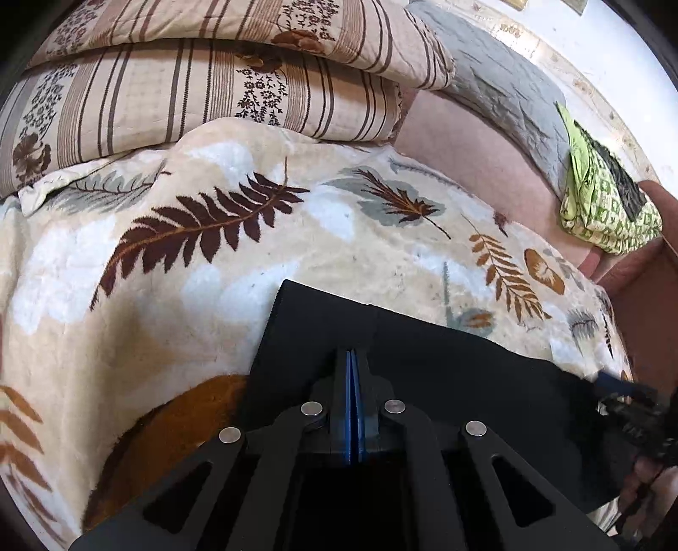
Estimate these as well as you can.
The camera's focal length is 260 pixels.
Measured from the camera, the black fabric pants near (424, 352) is 6 in away.
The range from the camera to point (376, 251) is 8 in.
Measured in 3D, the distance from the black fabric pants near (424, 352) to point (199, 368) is 5 in.
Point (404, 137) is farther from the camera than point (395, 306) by 13 in.
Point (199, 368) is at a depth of 4 in.
